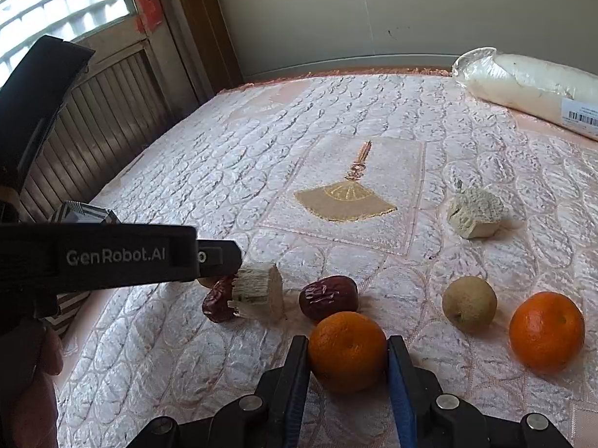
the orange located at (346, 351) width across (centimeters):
3.0
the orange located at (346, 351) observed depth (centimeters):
10.6
